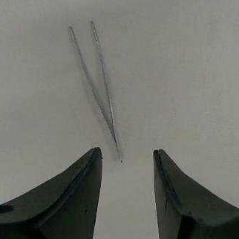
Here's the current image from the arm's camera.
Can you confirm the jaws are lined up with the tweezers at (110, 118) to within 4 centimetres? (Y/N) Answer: N.
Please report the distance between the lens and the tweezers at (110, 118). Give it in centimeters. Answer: About 29.2 centimetres.
